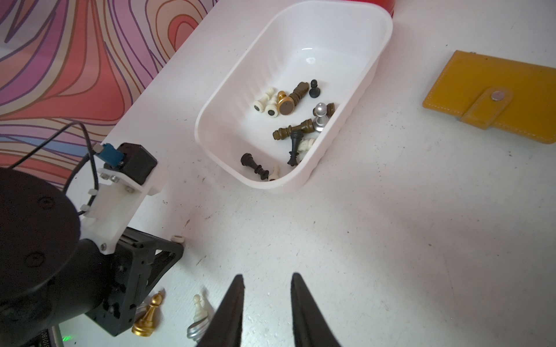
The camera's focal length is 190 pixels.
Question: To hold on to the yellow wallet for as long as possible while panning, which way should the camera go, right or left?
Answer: right

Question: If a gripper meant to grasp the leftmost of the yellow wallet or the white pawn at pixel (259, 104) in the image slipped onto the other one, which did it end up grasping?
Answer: the yellow wallet

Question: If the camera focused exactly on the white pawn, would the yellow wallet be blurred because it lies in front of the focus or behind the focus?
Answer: in front of the focus

